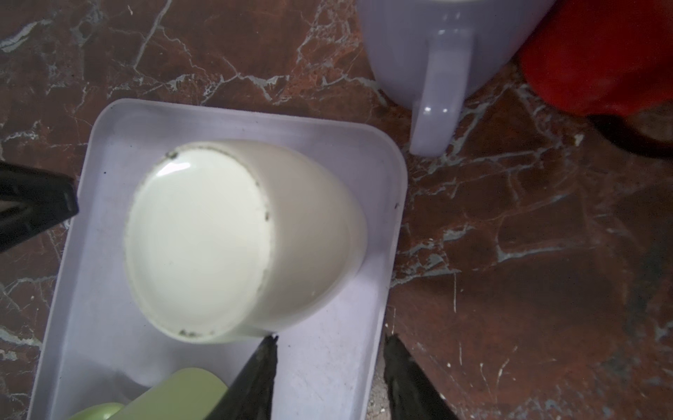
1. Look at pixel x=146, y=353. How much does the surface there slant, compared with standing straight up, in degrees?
90
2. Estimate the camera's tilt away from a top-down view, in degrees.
13
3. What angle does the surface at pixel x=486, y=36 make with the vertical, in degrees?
6
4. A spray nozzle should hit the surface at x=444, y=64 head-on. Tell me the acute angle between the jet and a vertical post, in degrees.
9
